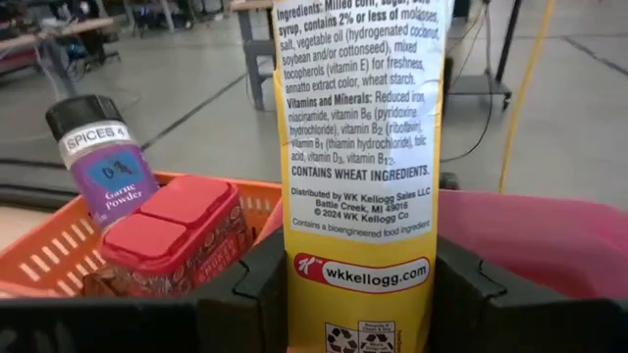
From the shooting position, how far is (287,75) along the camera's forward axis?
7.1cm

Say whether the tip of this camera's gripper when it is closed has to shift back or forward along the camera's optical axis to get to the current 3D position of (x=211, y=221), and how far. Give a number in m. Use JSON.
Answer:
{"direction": "forward", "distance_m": 0.051}

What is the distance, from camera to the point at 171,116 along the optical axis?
8.799 ft

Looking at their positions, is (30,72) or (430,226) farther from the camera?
(30,72)

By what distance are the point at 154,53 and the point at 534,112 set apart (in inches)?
188.66

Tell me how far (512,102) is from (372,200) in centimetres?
279.7

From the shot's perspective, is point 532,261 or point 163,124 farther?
point 163,124

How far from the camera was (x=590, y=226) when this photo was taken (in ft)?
0.564

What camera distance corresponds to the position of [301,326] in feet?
0.258

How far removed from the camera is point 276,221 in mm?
177

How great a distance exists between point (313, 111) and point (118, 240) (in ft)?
0.422

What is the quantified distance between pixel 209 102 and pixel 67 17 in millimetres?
1179

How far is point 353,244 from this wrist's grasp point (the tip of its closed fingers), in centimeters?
4.0

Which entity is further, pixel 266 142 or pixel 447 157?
pixel 266 142

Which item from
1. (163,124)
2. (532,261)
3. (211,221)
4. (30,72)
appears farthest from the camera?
(30,72)

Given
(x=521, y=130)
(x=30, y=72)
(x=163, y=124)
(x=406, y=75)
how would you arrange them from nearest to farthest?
(x=406, y=75) < (x=521, y=130) < (x=163, y=124) < (x=30, y=72)

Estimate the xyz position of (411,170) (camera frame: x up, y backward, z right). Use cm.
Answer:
(0.2, -6.6, 2.0)

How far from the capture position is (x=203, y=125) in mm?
2487

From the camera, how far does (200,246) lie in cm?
15.4

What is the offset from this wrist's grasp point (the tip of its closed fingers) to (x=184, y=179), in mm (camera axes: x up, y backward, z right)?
(17, -75, -87)

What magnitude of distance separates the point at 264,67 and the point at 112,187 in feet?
9.200

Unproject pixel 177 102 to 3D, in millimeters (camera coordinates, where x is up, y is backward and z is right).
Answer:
(706, -2957, -1296)

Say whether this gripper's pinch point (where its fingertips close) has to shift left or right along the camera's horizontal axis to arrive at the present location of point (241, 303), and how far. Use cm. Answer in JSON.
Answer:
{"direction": "left", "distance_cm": 2.3}

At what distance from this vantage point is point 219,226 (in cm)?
16.7

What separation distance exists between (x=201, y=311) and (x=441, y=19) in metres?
0.066

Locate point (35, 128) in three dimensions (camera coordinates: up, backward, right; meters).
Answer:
(0.406, -2.606, -2.324)

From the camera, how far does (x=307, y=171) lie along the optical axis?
0.072 m
